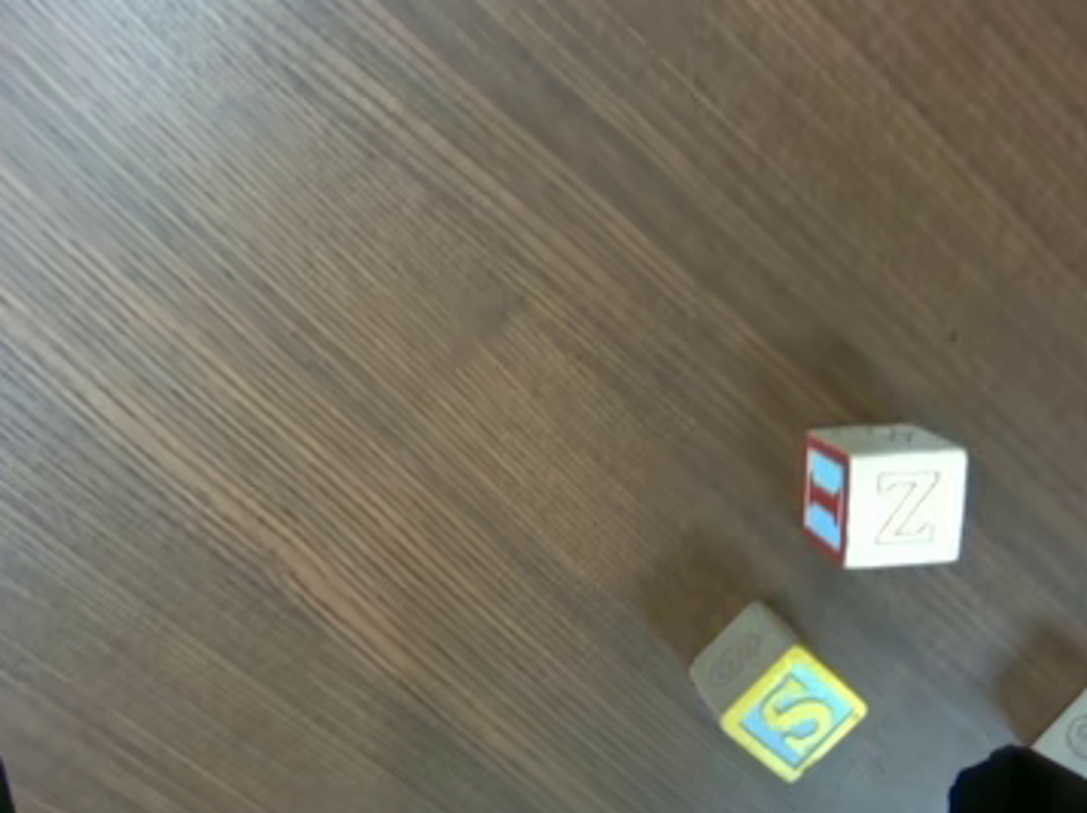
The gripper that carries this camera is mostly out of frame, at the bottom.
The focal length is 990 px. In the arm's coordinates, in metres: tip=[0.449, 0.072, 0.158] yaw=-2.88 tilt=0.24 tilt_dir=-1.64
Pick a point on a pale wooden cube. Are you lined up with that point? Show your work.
Pale wooden cube: at (881, 467)
Where the gripper would land: (449, 435)
Gap right in the image ≈ 0.105 m
Gap up in the image ≈ -0.002 m
Image right, in the arm's axes = (cos(yaw), sin(yaw)) = (cos(-2.88), sin(-2.88)) = (-0.966, -0.259)
Image up, in the arm's axes = (-sin(yaw), cos(yaw)) = (0.259, -0.966)
Move = gap right × image right + gap up × image up = 0.105 × (-0.966, -0.259) + (-0.002) × (0.259, -0.966) = (-0.102, -0.025) m
New position = tip + move = (0.449, 0.072) + (-0.102, -0.025) = (0.347, 0.047) m
Distance to move = √((-0.102)² + (-0.025)²) = 0.105 m
Lined up (within 0.02 m)? 0.105 ≥ 0.02, so no
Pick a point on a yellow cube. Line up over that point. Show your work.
Yellow cube: at (787, 707)
Where the gripper would land: (449, 435)
Gap right in the image ≈ 0.087 m
Gap up in the image ≈ -0.067 m
Image right, in the arm's axes = (cos(yaw), sin(yaw)) = (cos(-2.88), sin(-2.88)) = (-0.966, -0.259)
Image up, in the arm's axes = (-sin(yaw), cos(yaw)) = (0.259, -0.966)
Move = gap right × image right + gap up × image up = 0.087 × (-0.966, -0.259) + (-0.067) × (0.259, -0.966) = (-0.101, 0.042) m
New position = tip + move = (0.449, 0.072) + (-0.101, 0.042) = (0.348, 0.114) m
Distance to move = √((-0.101)² + 0.042²) = 0.109 m
Already lined up (within 0.02 m)? 0.109 ≥ 0.02, so no
